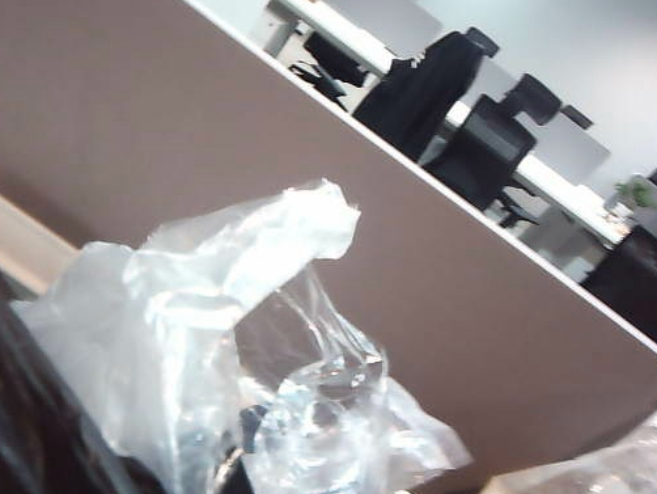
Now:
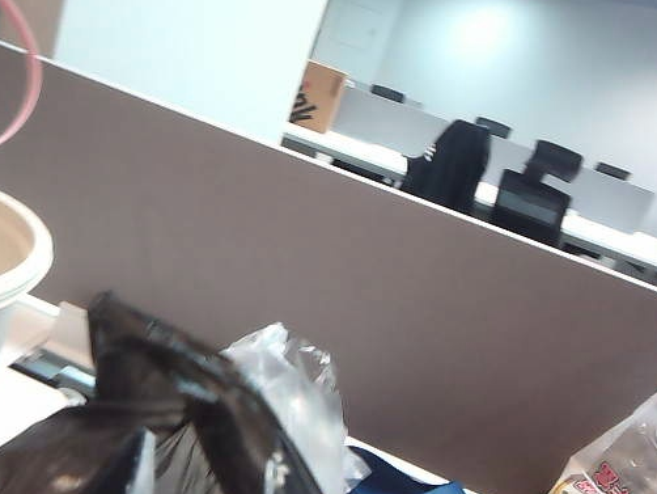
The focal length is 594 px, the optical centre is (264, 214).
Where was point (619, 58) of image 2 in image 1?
[628, 3]
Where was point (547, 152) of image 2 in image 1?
[530, 89]
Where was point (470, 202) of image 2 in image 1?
[440, 119]
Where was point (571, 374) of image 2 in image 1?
[523, 398]
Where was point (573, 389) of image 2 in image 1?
[520, 413]
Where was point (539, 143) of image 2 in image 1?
[526, 77]
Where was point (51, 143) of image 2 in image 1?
out of view
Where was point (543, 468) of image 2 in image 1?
[460, 473]
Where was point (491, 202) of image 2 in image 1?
[459, 123]
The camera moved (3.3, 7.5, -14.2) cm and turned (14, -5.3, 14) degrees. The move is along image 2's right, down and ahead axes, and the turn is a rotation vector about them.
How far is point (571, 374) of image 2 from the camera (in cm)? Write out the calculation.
In image 1: (523, 398)
Lens distortion: small
With the camera's turn undone = (523, 398) rotated by (-14, 5.3, -14) degrees = (686, 497)
Disparity in y = 497 - 374 = 123 px
Pixels from centre = 497 - 214 = 283 px
Depth = (focal length * move down - pixels from centre * move ahead) / disparity = (594 * 7.5 - 283 * (-14.2)) / 123 = (4455 - (-4018.6)) / 123 = 8473.6 / 123 = 68.9 cm
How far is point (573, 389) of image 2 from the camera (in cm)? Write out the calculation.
In image 1: (520, 413)
Lens distortion: small
With the camera's turn undone = (520, 413) rotated by (-14, 5.3, -14) degrees = (689, 516)
Disparity in y = 516 - 389 = 127 px
Pixels from centre = 516 - 214 = 302 px
Depth = (focal length * move down - pixels from centre * move ahead) / disparity = (594 * 7.5 - 302 * (-14.2)) / 127 = (4455 - (-4288.4)) / 127 = 8743.4 / 127 = 68.8 cm
